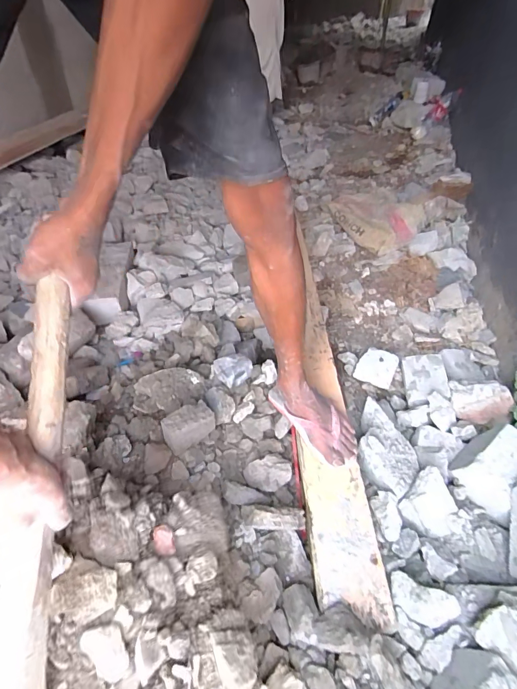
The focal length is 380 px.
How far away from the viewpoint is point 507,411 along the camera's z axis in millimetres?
919

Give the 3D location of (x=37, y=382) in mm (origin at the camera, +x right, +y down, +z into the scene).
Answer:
(-238, 41, 406)

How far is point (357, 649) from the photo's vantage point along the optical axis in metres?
0.53

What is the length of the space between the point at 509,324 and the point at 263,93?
96.4cm

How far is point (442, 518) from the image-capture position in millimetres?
711

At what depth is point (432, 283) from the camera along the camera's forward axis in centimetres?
124.9

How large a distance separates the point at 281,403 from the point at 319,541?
28.5 cm

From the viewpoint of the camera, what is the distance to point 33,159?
177.6 centimetres

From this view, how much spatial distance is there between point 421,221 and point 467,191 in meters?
0.20

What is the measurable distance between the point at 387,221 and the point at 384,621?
1237mm

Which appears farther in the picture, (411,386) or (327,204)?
(327,204)

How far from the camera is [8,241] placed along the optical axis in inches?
51.57

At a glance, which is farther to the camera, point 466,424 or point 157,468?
point 466,424

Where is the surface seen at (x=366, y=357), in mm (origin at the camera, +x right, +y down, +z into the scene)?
(294, 36, 1022)

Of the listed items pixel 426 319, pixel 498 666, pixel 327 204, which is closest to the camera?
pixel 498 666

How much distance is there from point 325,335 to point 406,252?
0.60 metres

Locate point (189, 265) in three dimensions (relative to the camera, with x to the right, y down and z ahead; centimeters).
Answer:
(-23.2, -26.6, 126.9)

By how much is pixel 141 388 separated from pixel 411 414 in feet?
2.08

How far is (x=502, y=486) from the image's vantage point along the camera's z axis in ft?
2.36

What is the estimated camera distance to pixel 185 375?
885mm

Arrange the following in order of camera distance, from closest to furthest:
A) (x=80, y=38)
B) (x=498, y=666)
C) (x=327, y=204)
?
(x=498, y=666)
(x=327, y=204)
(x=80, y=38)

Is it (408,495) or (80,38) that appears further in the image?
(80,38)

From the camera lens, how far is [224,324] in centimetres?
111.4
